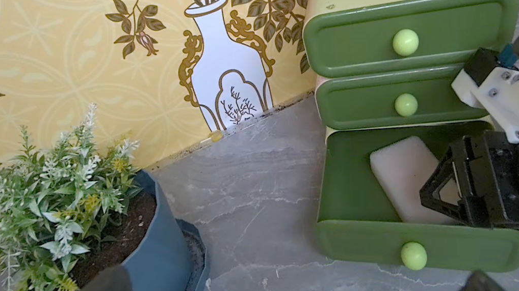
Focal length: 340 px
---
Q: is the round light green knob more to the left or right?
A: right
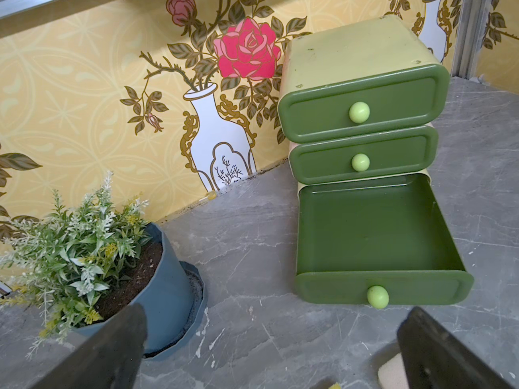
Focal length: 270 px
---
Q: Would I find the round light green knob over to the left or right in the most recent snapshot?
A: right
